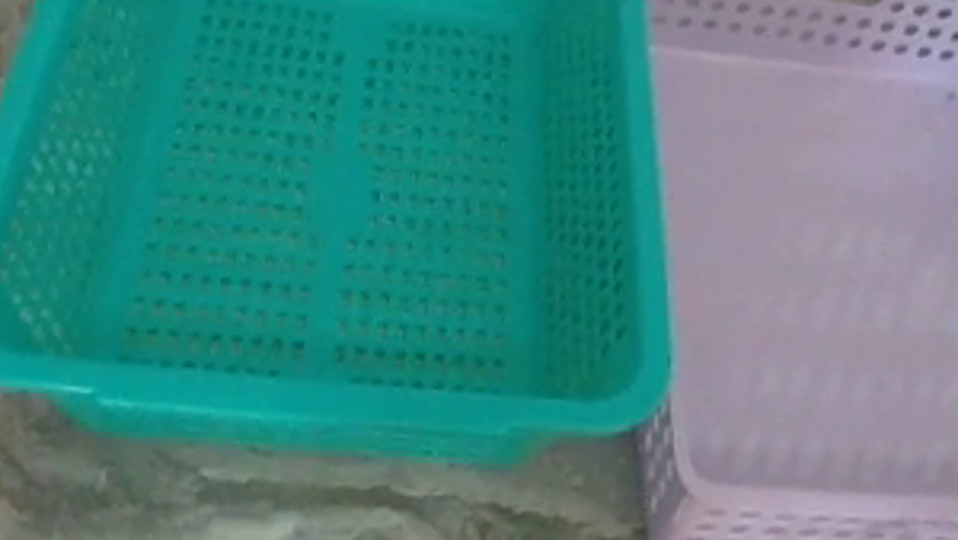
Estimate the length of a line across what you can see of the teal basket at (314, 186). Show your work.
Actual size ≈ 26.3 cm
Edges: (4, 91), (657, 169)
Size in pixels = √((657 - 4)² + (169 - 91)²) = 658 px
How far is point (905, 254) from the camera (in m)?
0.67
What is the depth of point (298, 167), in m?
0.62
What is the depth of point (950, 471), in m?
0.59
